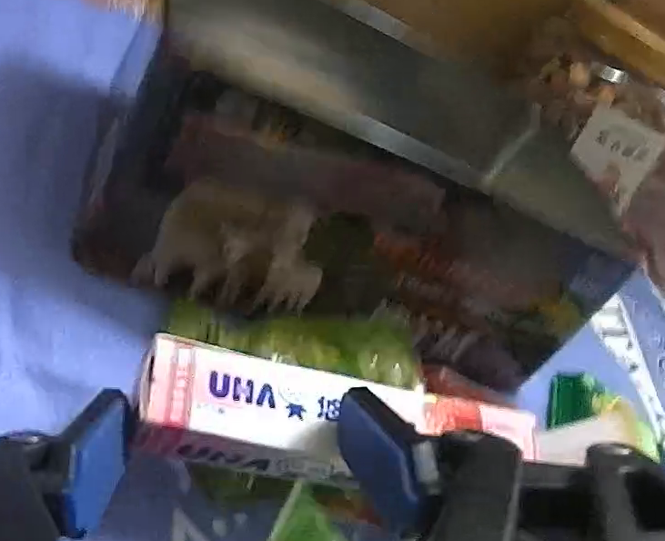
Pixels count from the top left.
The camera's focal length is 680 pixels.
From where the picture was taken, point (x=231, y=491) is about 17.8 cm away.
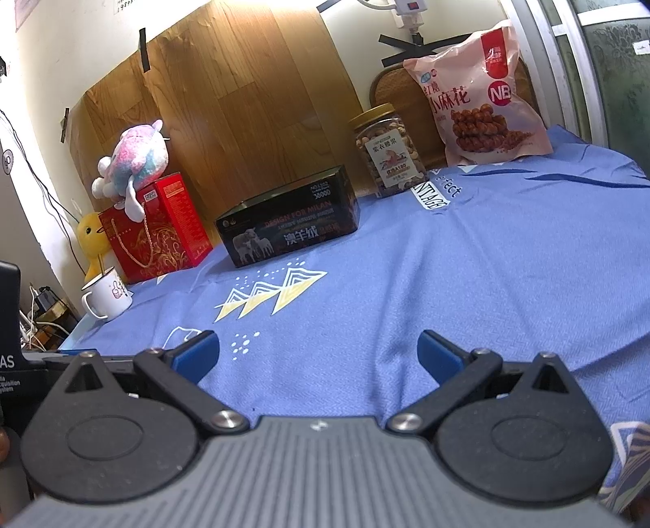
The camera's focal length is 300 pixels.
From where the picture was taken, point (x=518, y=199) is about 28.5 cm away.
